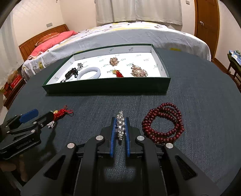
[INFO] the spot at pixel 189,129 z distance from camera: 0.112 metres
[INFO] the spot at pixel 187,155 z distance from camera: 0.086 metres
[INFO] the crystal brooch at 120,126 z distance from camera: 0.119 metres
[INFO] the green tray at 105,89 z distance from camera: 0.182 metres
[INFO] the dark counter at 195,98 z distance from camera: 0.149 metres
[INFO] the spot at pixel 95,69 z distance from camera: 0.251 metres
